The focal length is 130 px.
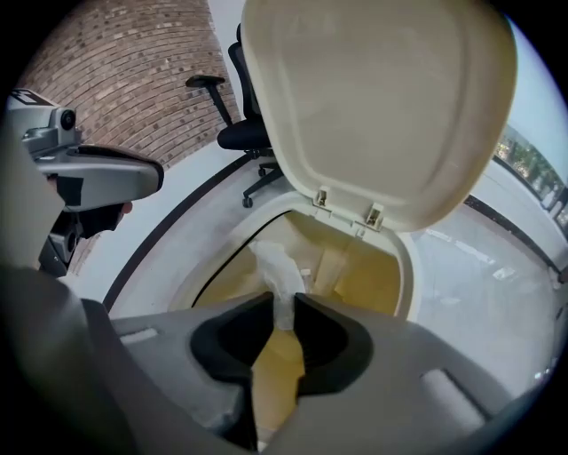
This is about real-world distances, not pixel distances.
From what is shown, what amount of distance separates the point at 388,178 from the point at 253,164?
4.493 ft

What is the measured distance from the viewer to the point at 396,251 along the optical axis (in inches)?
4.88

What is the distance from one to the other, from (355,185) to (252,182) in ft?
3.371

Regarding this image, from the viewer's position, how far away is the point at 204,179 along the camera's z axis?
1016 millimetres

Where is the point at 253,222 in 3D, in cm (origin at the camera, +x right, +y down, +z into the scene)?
(-4.5, -0.6, 17.8)

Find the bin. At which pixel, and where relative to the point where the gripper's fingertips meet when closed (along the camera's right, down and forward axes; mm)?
(406, 266), offset (135, -11, 6)

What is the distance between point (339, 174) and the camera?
0.143 meters

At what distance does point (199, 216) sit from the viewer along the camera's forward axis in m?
0.889

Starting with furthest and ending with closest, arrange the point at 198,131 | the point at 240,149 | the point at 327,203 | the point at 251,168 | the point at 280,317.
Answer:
the point at 251,168, the point at 198,131, the point at 240,149, the point at 327,203, the point at 280,317

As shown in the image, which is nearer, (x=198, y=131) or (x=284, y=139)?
(x=284, y=139)

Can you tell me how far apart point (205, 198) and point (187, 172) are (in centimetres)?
25.9

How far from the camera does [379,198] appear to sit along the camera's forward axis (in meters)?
0.128

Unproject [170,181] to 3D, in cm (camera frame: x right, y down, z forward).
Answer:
(-87.7, -34.7, 80.3)

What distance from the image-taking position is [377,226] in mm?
138

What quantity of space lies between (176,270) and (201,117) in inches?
45.95

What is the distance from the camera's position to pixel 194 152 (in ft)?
2.931

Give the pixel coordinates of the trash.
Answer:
[282,277]

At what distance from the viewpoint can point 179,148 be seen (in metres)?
0.782

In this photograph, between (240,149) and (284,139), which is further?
(240,149)
